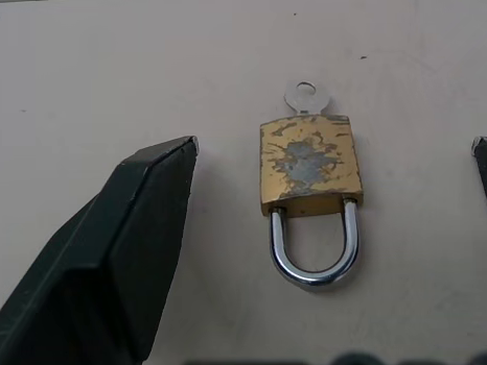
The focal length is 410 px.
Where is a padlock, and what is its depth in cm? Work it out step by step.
Position in the image: (310, 176)
Edges: (260, 185), (361, 185)
Size in the image = 361 - 260 = 101 px
Physical size ≈ 2.4 cm
Depth = focal length · physical size / size in the image = 410 · 2.4 / 101 = 9.7 cm
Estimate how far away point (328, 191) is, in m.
0.096
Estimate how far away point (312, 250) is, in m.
0.098
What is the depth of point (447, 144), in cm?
11.4
